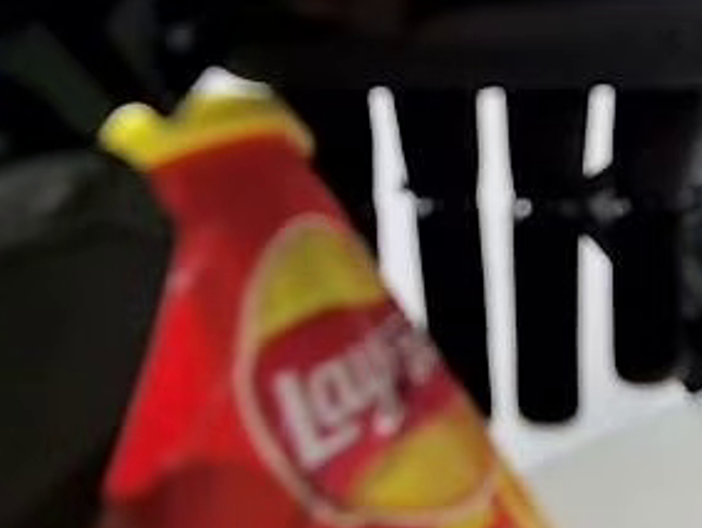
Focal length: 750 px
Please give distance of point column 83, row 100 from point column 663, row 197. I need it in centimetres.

7.2 centimetres

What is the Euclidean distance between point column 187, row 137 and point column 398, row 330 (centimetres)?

4.5 centimetres

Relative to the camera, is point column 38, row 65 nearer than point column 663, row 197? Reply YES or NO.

YES

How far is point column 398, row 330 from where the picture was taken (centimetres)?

12.6 centimetres

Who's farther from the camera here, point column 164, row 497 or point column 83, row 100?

Point column 164, row 497

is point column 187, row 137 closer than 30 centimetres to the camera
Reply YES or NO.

YES

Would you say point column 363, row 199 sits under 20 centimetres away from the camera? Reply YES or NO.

YES

